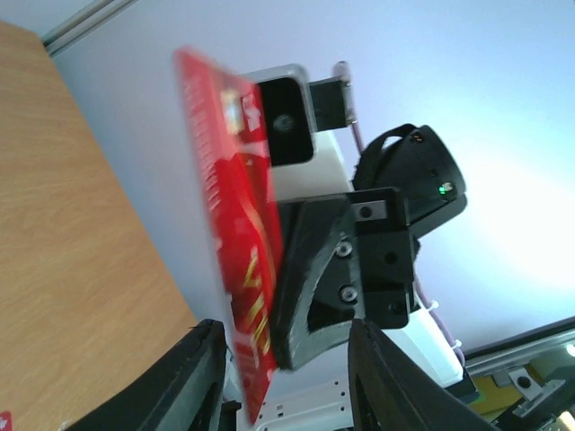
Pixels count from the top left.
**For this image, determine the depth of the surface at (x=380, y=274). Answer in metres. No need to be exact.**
The camera is 0.17 m from the surface at (x=380, y=274).

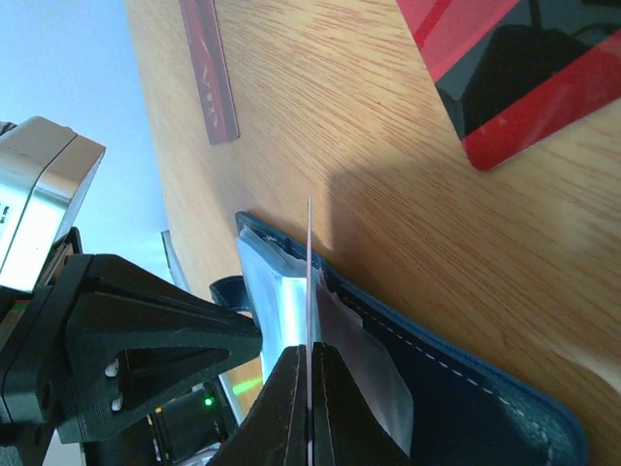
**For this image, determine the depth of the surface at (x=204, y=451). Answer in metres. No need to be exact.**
The camera is 0.41 m from the surface at (x=204, y=451).

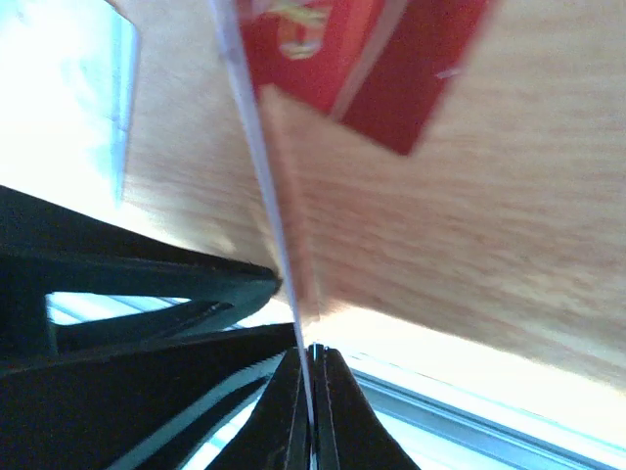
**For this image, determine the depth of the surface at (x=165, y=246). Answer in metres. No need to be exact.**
The camera is 0.10 m from the surface at (x=165, y=246).

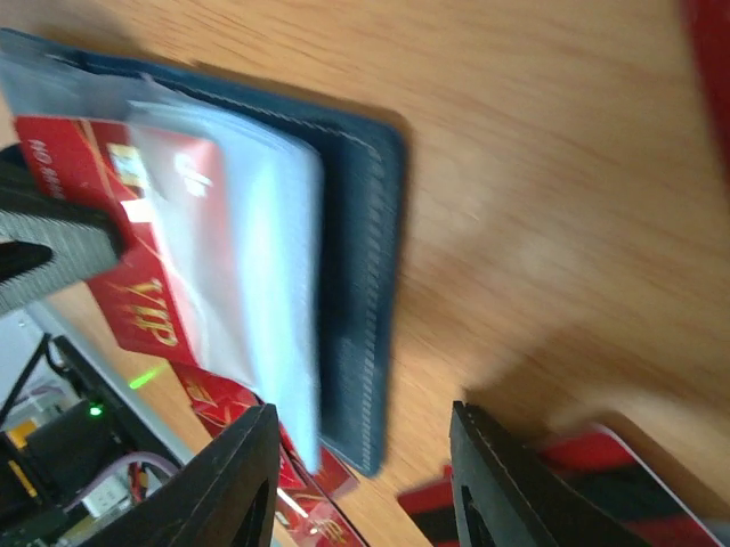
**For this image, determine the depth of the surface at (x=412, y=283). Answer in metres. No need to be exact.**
The camera is 0.09 m from the surface at (x=412, y=283).

